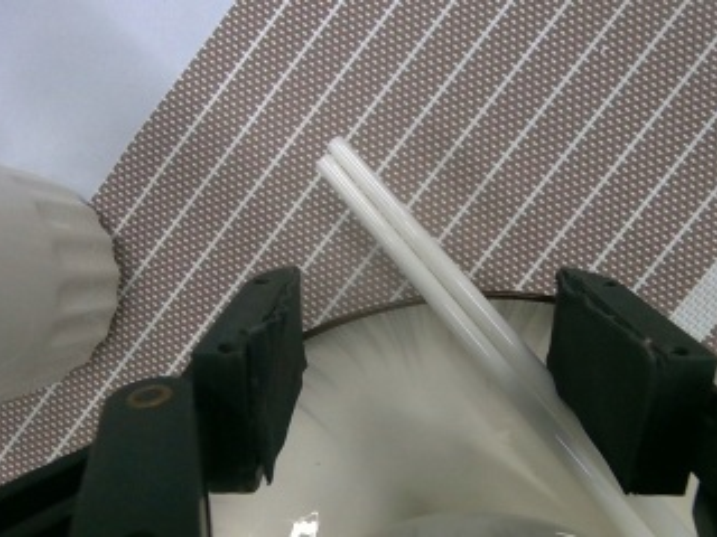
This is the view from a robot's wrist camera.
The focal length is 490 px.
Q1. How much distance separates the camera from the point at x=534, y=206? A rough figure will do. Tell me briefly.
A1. Roughly 0.13 metres.

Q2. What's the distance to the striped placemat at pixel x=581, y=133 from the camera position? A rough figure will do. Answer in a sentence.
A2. It's 0.13 metres away.

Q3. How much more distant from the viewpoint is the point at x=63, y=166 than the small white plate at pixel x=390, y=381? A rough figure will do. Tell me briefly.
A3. Estimated 0.04 metres.

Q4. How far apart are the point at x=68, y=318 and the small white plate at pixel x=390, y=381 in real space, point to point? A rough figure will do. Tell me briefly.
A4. Somewhere around 0.08 metres.

